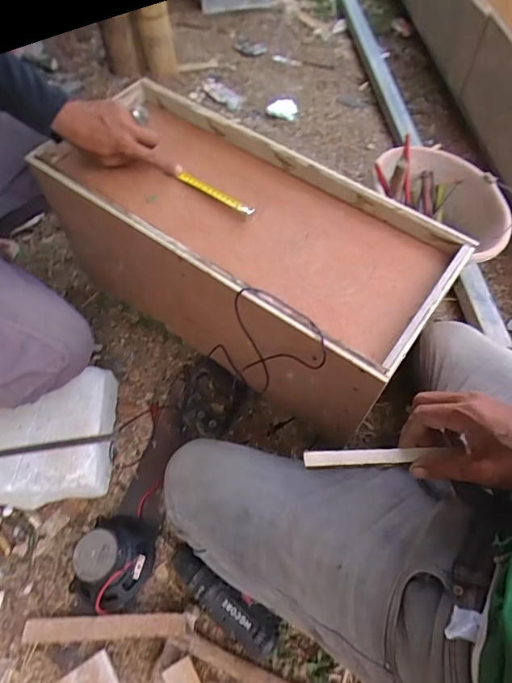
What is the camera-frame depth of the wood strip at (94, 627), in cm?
62.3
